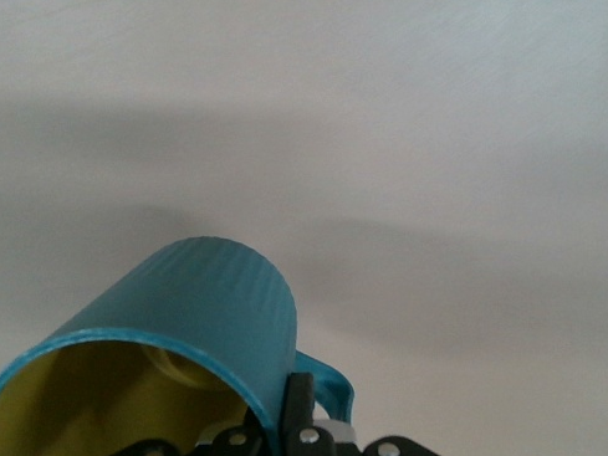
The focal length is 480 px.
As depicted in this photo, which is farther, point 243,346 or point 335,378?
point 335,378

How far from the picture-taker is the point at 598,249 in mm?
297

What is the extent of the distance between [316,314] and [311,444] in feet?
0.68

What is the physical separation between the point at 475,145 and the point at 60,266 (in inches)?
10.88

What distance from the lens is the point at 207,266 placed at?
0.532 feet

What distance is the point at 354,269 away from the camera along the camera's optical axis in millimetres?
310

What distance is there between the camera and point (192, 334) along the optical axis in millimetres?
124

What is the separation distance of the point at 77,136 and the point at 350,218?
174 millimetres

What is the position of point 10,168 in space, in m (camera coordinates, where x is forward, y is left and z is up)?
(0.303, 0.183, 0.037)

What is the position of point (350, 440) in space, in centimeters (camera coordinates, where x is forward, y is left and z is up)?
(12.9, -1.2, -5.7)

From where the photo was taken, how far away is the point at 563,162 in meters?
0.28

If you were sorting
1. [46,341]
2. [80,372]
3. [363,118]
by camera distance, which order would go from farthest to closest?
[363,118]
[80,372]
[46,341]

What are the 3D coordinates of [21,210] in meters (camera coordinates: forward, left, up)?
(0.311, 0.181, 0.011)

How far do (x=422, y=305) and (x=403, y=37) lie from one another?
0.545 ft

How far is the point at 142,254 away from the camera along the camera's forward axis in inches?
12.40

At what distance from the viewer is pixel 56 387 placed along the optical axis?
165 millimetres

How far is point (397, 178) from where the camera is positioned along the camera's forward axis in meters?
0.29

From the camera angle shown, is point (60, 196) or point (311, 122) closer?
point (311, 122)

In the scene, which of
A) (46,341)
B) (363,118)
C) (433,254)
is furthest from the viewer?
(433,254)

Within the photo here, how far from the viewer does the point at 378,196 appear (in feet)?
0.97

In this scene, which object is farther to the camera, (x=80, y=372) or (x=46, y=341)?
(x=80, y=372)

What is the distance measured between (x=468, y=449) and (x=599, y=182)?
20.8cm

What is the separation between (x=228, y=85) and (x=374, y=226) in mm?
123
